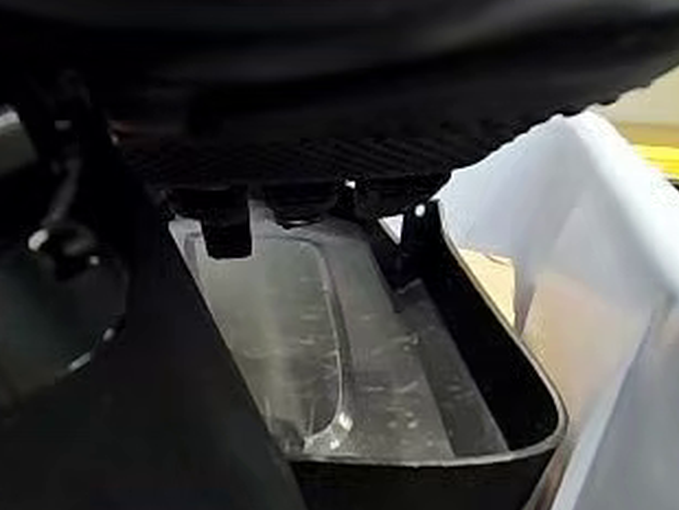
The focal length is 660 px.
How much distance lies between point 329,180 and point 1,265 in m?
0.05

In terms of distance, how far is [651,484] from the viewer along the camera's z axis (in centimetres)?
14.8

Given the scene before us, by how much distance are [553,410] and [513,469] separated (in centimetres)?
2.7

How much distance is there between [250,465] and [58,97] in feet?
0.14

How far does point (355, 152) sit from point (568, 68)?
0.081 feet

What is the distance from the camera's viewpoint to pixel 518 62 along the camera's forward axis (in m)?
0.06

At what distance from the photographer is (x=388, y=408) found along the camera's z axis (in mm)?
205

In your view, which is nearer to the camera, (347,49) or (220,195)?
(347,49)

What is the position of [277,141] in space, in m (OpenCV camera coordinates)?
(-0.007, -0.012, 0.073)

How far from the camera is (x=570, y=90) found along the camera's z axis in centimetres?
6.9

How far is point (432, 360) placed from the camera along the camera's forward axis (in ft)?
0.76

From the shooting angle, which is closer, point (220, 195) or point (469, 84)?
point (469, 84)

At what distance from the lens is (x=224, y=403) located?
0.07 meters

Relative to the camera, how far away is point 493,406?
0.20 metres

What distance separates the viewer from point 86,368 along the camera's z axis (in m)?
0.06

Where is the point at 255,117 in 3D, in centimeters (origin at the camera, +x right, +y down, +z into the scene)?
(-0.8, -1.3, 6.6)

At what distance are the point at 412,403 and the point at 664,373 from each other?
7.1 cm

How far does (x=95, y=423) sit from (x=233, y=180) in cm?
3.8

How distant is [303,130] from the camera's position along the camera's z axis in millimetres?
71

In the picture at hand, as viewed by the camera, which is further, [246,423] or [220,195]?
[220,195]

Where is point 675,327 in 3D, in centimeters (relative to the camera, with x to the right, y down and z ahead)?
(7.3, 1.7, 16.0)
